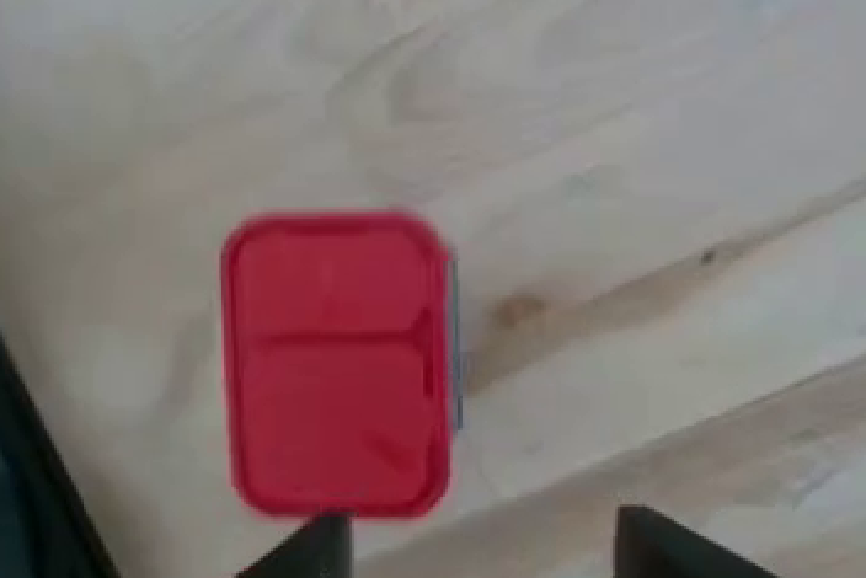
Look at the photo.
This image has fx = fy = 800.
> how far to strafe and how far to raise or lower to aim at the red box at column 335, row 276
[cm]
left by 2.5 centimeters, then up by 2.1 centimeters
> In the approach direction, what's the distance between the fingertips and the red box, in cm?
~7.4 centimeters
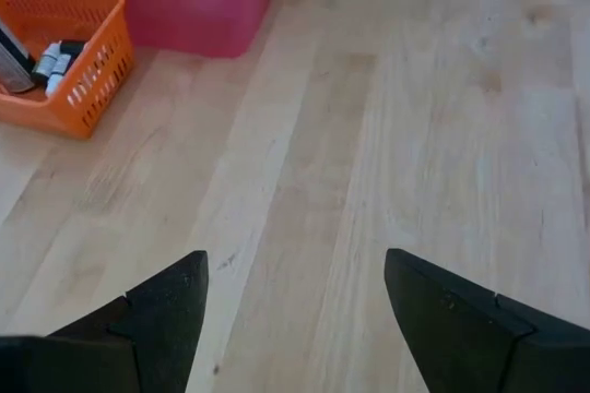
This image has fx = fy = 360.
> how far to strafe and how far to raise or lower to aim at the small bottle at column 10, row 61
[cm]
left by 21.5 centimeters, then up by 6.4 centimeters
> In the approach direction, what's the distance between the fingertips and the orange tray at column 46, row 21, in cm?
~25.1 centimeters
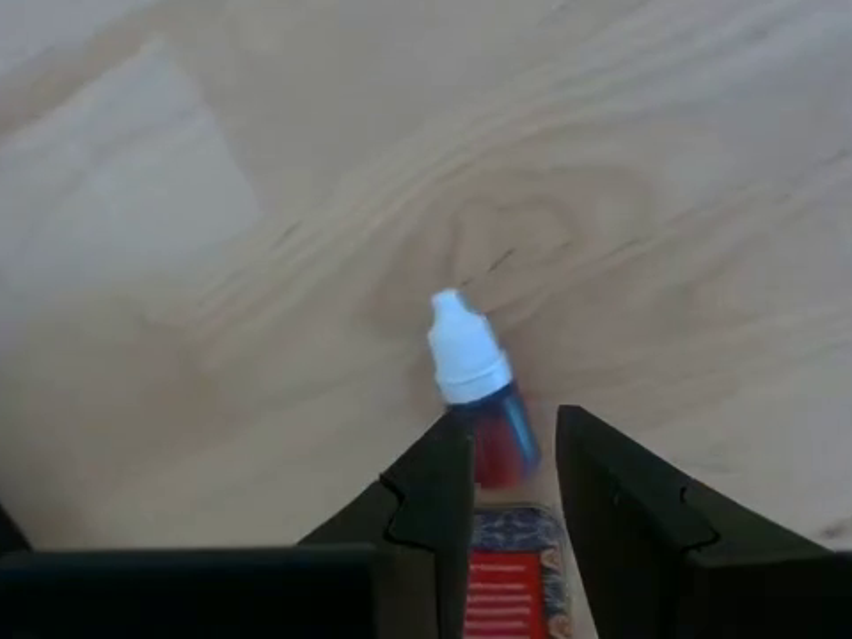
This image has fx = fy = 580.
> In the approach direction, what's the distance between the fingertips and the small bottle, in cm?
~3.2 centimeters
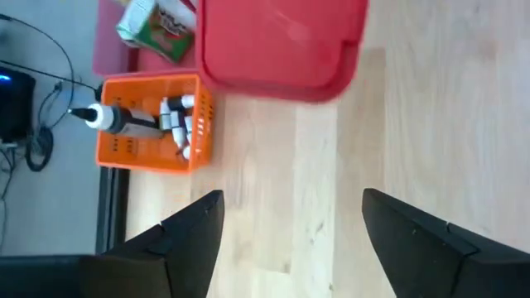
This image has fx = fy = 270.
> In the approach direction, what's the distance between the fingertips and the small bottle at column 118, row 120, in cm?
~20.2 centimeters
